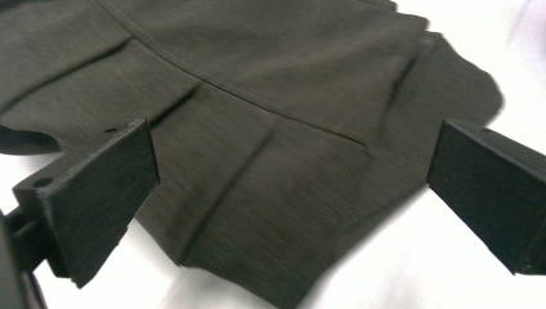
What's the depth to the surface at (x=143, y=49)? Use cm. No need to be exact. ~16 cm
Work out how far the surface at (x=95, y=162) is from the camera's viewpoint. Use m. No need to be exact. ~0.06 m
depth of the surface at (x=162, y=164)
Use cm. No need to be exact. ~12 cm
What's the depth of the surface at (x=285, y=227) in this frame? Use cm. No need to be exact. ~12 cm
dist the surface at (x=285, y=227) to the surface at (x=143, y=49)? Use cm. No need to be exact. ~13 cm
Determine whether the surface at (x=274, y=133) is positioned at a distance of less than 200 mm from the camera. Yes
